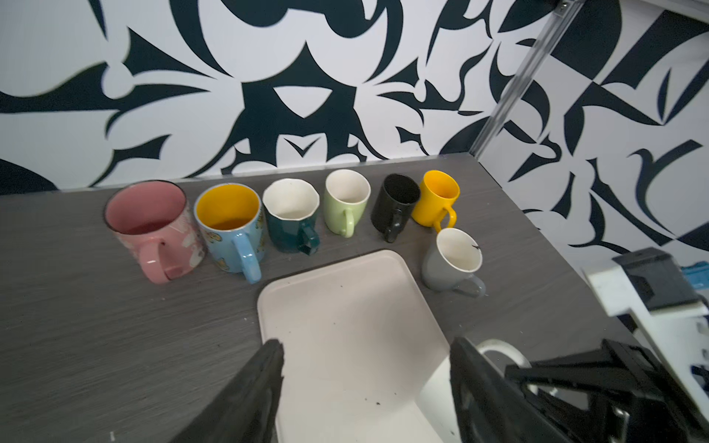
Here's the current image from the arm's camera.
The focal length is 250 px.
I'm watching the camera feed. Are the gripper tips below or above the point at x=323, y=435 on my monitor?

Above

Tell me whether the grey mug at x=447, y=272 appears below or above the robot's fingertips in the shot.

Above

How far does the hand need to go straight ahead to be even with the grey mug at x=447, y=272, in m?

0.265 metres

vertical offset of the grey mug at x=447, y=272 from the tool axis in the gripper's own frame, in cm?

Down: 18.4 centimetres

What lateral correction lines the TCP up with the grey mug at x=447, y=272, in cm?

Right: 14.3 centimetres

